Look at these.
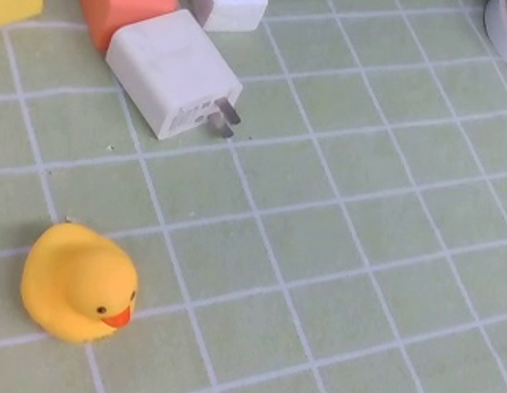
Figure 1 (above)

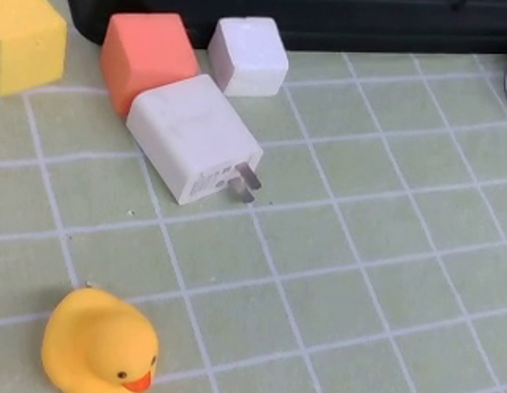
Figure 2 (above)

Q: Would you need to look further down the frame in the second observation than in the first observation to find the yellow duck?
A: yes
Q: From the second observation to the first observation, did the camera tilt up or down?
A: down
